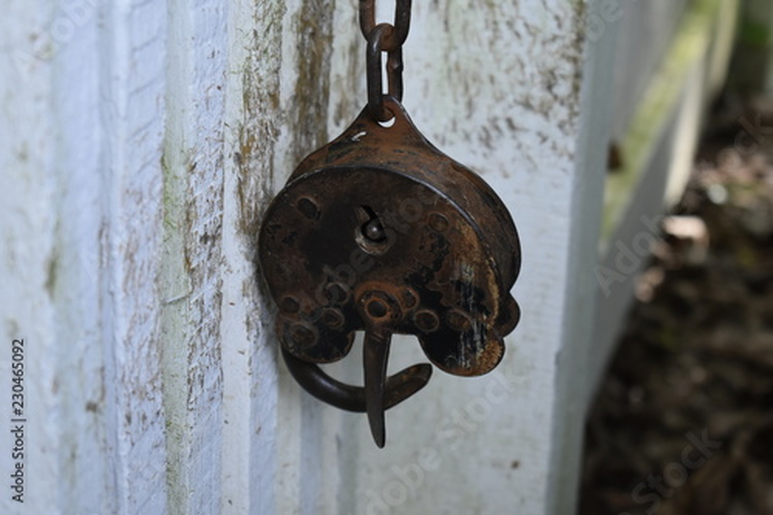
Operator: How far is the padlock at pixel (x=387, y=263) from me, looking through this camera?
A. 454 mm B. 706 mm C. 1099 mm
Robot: B
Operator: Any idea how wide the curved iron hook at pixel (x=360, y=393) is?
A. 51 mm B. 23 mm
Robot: A
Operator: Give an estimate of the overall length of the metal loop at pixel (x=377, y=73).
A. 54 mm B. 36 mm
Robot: B
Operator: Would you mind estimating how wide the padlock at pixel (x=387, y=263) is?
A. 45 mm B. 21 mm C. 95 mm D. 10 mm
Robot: C
